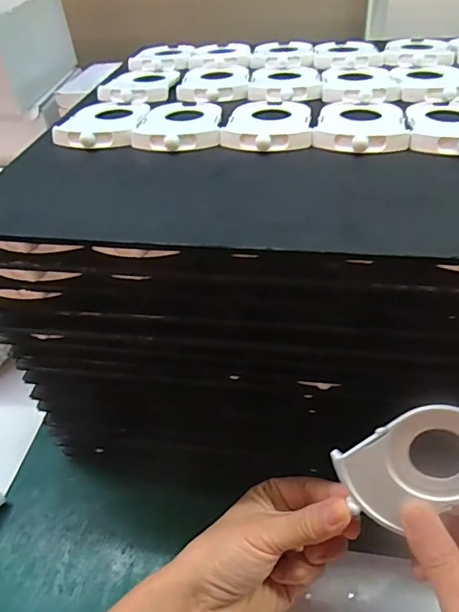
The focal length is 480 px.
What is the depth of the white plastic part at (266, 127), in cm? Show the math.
Opposite edges: (220, 130), (312, 130)
Real size ~ 6.3 cm
Size in pixels = 312 - 220 = 92 px
Depth = focal length * real size / size in pixels = 480 * 6.3 / 92 = 32.9 cm
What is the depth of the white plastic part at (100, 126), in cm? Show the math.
Opposite edges: (52, 128), (138, 124)
Real size ~ 6.3 cm
Size in pixels = sqrt((138 - 52)**2 + (128 - 124)**2) = 86 px
Depth = focal length * real size / size in pixels = 480 * 6.3 / 86 = 35.2 cm
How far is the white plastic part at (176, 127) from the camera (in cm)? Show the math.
Opposite edges: (131, 132), (220, 132)
Real size ~ 6.3 cm
Size in pixels = 220 - 131 = 89 px
Depth = focal length * real size / size in pixels = 480 * 6.3 / 89 = 34.0 cm
